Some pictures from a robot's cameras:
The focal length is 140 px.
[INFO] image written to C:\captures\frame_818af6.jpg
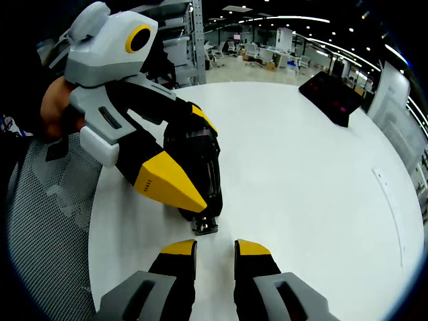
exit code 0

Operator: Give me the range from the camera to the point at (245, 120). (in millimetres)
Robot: Maybe 280 millimetres.
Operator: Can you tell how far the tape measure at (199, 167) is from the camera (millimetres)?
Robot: 122 millimetres, roughly.
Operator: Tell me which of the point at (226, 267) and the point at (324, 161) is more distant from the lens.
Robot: the point at (324, 161)
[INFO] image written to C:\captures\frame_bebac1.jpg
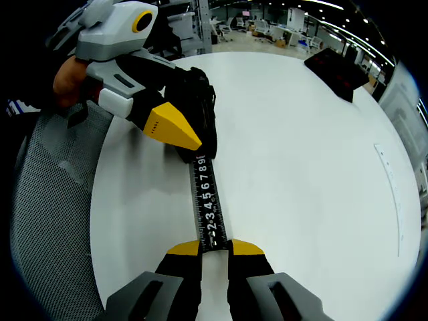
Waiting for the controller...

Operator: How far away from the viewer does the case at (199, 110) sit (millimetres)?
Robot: Somewhere near 134 millimetres.
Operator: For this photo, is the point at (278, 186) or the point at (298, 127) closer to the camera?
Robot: The point at (278, 186), I think.
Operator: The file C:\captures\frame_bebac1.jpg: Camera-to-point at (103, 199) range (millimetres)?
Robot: It's roughly 149 millimetres from the lens.
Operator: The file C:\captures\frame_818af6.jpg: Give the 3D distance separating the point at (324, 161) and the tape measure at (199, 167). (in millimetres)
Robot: I get 210 millimetres.
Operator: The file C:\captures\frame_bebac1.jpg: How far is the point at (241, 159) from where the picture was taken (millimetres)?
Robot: 163 millimetres from the camera.
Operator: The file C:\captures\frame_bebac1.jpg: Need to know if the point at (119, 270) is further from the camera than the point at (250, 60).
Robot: No.
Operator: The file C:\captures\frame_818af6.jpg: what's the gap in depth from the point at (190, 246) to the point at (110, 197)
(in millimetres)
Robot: Estimated 81 millimetres.
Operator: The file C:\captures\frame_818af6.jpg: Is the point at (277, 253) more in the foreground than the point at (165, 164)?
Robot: No.
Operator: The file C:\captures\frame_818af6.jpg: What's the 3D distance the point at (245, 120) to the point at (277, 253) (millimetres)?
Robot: Straight line: 244 millimetres.
